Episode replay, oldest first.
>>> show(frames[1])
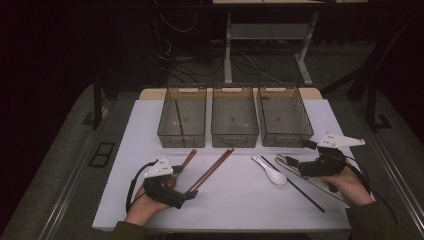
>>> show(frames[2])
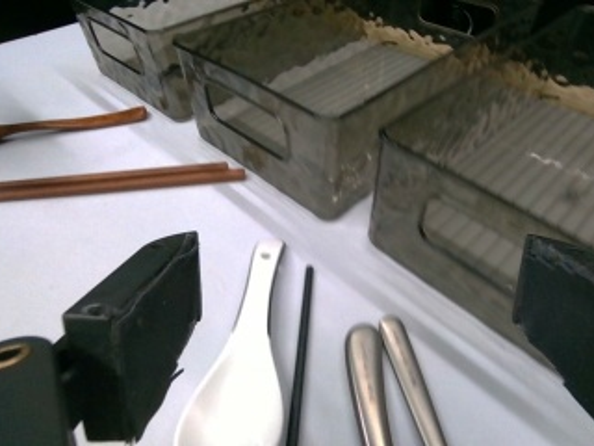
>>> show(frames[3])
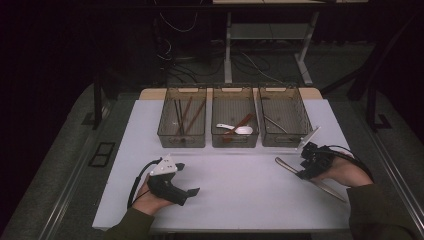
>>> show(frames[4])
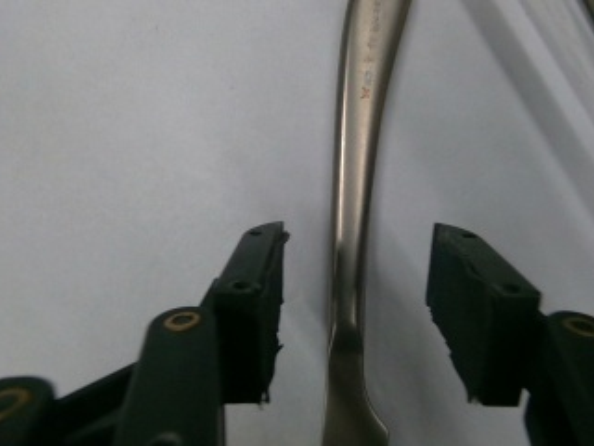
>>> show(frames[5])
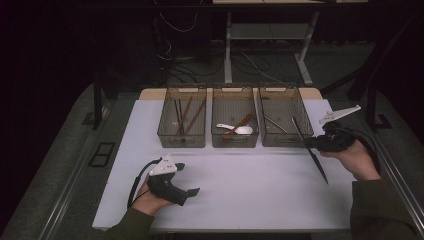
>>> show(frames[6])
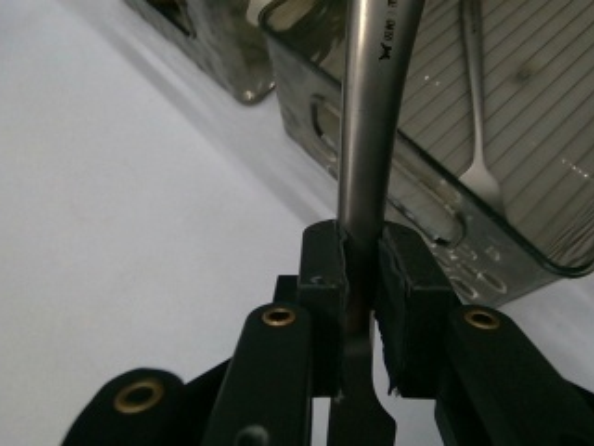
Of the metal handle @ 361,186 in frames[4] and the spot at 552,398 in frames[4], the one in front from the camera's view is the spot at 552,398 in frames[4].
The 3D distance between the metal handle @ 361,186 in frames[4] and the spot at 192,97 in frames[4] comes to 6 cm.
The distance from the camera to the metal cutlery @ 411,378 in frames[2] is 18 cm.
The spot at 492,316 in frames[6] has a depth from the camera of 7 cm.
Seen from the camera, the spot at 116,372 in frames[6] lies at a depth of 19 cm.
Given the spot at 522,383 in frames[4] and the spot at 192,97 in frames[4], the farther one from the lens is the spot at 192,97 in frames[4].
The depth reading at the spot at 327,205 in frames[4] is 12 cm.
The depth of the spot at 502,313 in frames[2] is 19 cm.
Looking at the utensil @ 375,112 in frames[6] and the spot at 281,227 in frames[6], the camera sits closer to the utensil @ 375,112 in frames[6].
